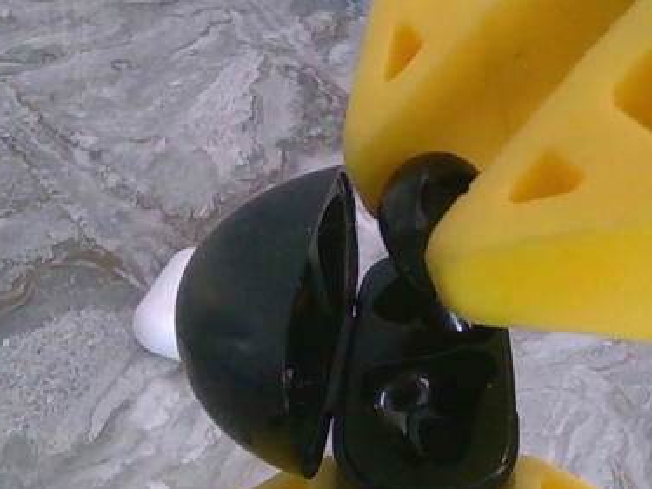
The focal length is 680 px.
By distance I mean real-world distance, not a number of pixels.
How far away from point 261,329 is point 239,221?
0.058ft

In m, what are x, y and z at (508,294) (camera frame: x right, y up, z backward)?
(0.018, -0.005, -0.066)

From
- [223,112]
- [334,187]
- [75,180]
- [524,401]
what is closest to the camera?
[334,187]

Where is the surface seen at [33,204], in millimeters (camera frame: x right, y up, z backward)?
(-141, 19, -351)

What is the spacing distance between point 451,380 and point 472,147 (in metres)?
0.028

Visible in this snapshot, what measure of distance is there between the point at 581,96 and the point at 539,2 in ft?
0.060

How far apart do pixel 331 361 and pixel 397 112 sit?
0.029m

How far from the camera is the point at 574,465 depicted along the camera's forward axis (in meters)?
0.312

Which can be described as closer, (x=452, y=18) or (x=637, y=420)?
(x=452, y=18)

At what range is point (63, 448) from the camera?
264 mm

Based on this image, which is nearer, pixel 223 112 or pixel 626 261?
pixel 626 261

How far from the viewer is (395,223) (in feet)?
0.233

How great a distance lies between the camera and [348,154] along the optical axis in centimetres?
7.7

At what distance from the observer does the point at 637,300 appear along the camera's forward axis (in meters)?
0.061

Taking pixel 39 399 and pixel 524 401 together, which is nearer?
pixel 39 399

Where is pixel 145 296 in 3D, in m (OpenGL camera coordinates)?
(-0.082, -0.024, -0.326)

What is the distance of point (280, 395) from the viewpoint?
0.064 metres

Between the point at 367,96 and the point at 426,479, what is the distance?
1.62 inches

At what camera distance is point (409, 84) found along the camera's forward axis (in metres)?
0.073

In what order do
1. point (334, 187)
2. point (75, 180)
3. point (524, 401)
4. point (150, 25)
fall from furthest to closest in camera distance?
point (150, 25) → point (75, 180) → point (524, 401) → point (334, 187)

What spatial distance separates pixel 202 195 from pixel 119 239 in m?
0.057

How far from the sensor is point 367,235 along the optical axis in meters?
0.397

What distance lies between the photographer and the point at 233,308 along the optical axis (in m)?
0.068
